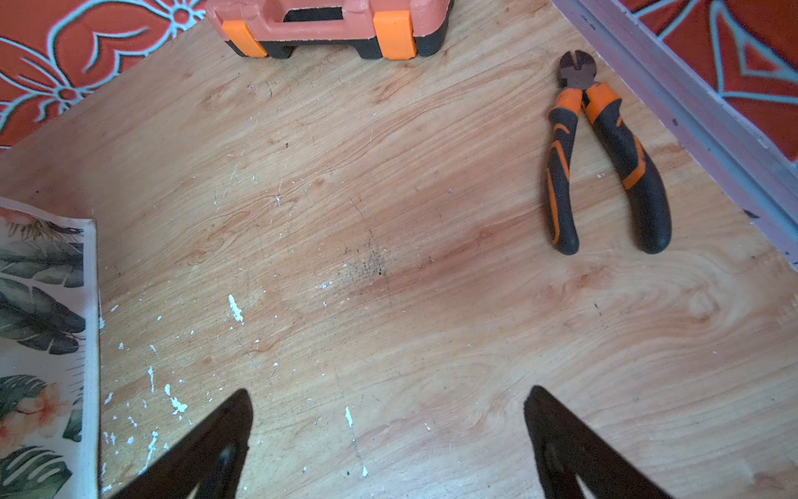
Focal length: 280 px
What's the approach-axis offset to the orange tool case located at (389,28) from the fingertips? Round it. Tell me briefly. 24 cm.
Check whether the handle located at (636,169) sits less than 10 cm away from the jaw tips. No
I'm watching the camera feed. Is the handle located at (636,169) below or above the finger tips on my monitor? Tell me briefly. In the 2D image, the handle located at (636,169) is above the finger tips.
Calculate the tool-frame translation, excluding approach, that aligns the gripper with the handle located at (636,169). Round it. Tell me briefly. Shift 16 cm to the right and 5 cm up.
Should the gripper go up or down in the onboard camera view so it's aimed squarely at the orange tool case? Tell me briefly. Direction: up.
